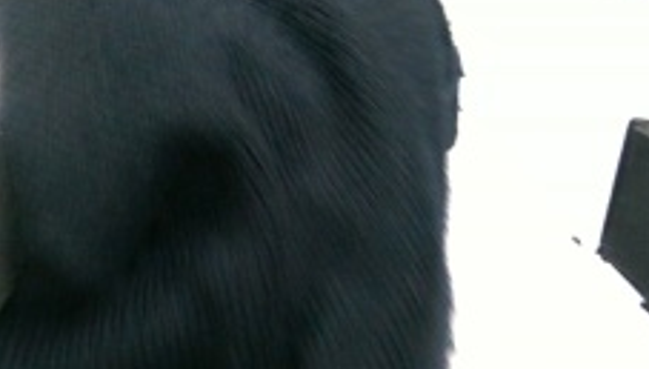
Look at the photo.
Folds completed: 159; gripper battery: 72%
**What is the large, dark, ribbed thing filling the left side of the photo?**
dark ribbed cloth, possibly a garment

**how far away is the point at column 516, row 244 from the camera in this shot
Answer in mm. Digits only.**
253

**Distance of the cloth at pixel column 250, row 130 from the lens? Answer in mm. Digits only.**
82

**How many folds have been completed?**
159 folds

**Find the real distance, not the image one, between the cloth at pixel column 250, row 130 and the point at column 484, row 50. Answer in mm. Digits only.**
313

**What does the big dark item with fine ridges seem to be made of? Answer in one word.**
fabric

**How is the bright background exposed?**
overexposed, washed out to white

